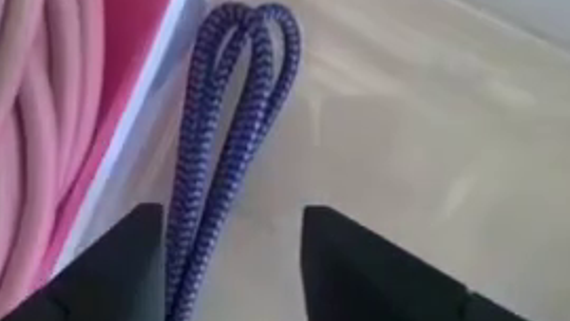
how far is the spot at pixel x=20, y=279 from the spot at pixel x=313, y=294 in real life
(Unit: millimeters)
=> It's about 54 millimeters.
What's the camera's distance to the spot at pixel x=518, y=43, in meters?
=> Maybe 0.172 meters.
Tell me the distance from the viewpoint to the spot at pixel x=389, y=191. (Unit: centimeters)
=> About 17.6 centimeters from the camera.
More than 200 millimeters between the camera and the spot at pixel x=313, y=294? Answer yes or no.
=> No
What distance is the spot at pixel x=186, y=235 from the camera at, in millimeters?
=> The camera is 155 millimeters from the spot at pixel x=186, y=235.
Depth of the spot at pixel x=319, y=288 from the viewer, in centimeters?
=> Looks like 10.0 centimeters.
